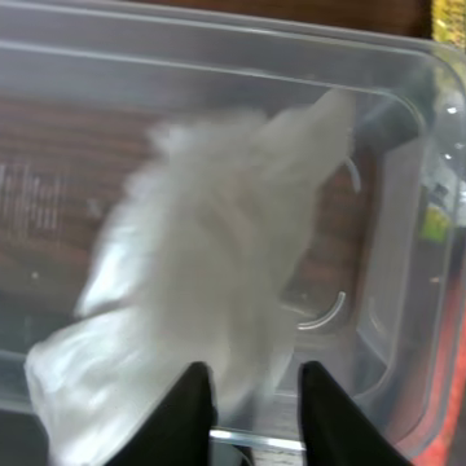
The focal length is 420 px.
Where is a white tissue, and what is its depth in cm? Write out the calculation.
Location: (207, 232)
Edge pixels: (105, 224), (293, 329)
Apparent size = sqrt((293 - 105)**2 + (329 - 224)**2) = 215 px
Actual size ~ 11.6 cm
Depth = focal length * actual size / apparent size = 420 * 11.6 / 215 = 22.7 cm
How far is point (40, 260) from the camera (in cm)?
23.2
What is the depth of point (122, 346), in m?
0.199
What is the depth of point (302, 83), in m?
0.153
